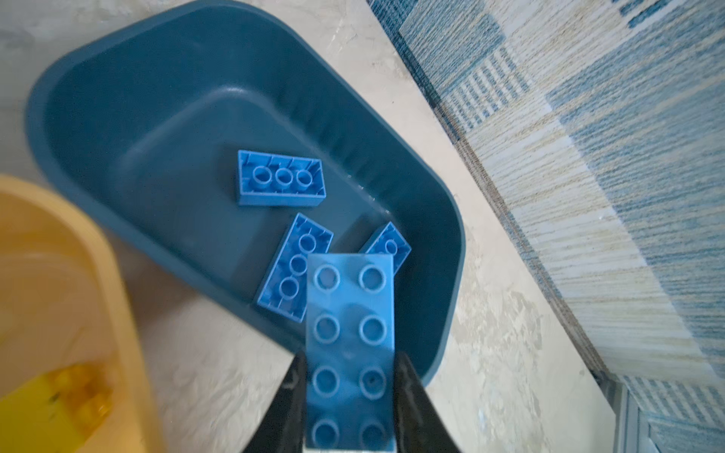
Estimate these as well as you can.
- depth at the teal tub @ (157, 98): 16.3 cm
- depth at the spot at pixel (239, 354): 16.6 cm
- depth order the spot at pixel (189, 108) vs the long blue brick @ (349, 325) - farther: the spot at pixel (189, 108)
- the spot at pixel (169, 117) distance from viewpoint: 17.9 cm
